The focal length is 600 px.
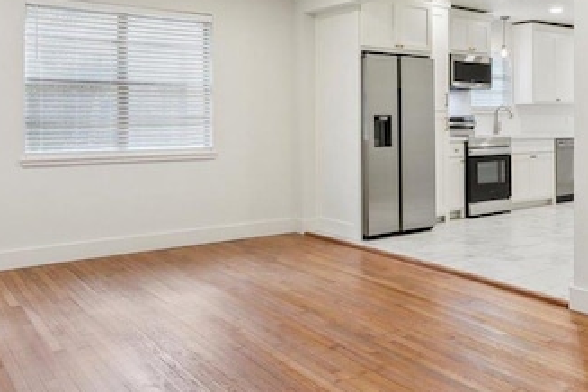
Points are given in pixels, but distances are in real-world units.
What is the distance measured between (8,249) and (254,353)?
283 cm

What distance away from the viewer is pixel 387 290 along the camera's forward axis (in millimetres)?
4309

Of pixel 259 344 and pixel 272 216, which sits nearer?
pixel 259 344

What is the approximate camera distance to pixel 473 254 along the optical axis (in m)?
5.29

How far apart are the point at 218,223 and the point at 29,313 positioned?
233 centimetres

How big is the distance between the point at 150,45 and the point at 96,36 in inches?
19.1

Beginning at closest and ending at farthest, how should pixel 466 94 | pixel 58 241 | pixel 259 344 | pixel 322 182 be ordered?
pixel 259 344, pixel 58 241, pixel 322 182, pixel 466 94

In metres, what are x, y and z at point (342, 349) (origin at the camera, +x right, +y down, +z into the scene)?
(0.26, 0.79, 3.25)

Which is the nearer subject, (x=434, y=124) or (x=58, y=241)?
(x=58, y=241)

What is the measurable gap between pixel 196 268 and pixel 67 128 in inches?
65.0

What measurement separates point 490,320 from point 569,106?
633 centimetres

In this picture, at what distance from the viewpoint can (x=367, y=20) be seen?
5705 mm

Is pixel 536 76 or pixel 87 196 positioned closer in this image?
pixel 87 196

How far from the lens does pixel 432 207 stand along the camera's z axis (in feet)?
21.0

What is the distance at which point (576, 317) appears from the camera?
3625 millimetres

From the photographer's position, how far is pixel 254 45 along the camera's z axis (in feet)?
20.0

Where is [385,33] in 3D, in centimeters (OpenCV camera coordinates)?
(93, -164, 586)

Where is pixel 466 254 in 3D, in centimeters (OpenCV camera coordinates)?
(153, 51, 529)

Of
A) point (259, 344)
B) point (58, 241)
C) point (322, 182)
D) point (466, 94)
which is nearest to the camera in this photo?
point (259, 344)

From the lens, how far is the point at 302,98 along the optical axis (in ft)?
20.8

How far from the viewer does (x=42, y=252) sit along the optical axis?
17.2 ft

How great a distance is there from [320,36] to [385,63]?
30.9 inches

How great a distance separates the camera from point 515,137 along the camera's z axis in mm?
7787
